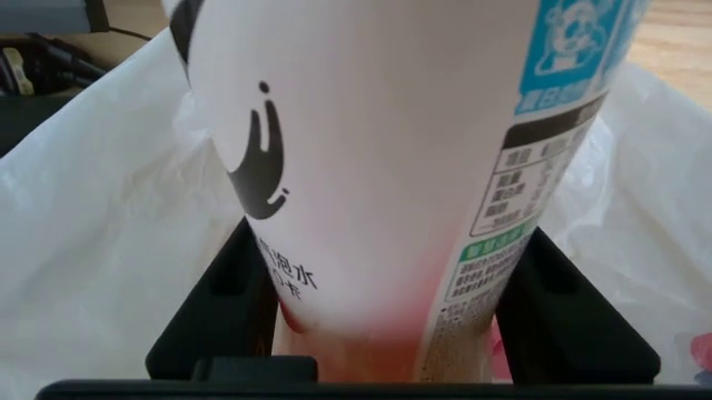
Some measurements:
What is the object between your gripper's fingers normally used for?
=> Holding a drink
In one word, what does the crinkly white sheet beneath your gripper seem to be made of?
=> Plastic
Camera-to-spot at pixel 686,158 range, in cm? A rough figure will do.
=> 13
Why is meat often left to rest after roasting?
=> To keep its juices in
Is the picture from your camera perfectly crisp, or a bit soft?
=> A bit soft
In three-dimensional space, how far apart are the spot at pixel 181,83 and the spot at pixel 36,285, in cm? A rough figure will do.
=> 7
